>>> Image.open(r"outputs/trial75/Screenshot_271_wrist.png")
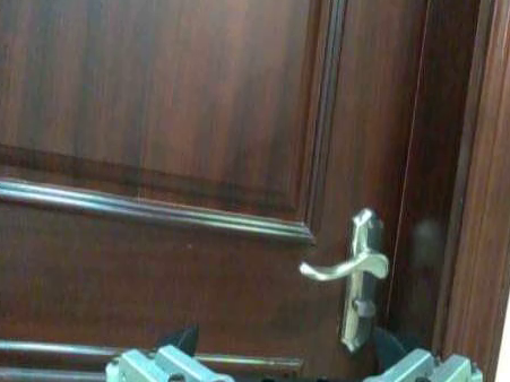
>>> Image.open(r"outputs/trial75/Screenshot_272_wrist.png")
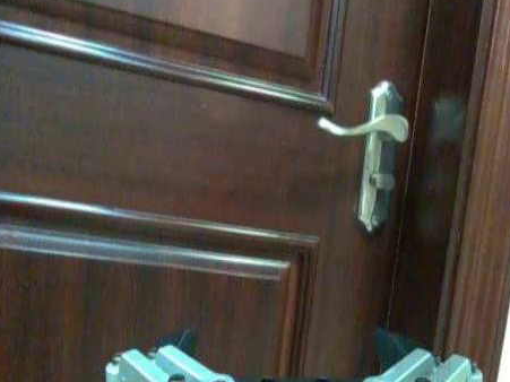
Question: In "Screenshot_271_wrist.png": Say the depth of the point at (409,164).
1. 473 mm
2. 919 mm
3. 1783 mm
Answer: 1

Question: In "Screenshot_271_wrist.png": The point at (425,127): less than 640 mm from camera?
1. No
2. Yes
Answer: 2

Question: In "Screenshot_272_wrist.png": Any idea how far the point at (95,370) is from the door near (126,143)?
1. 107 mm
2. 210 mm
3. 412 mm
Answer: 2

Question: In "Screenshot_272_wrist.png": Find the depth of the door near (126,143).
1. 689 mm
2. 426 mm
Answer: 2

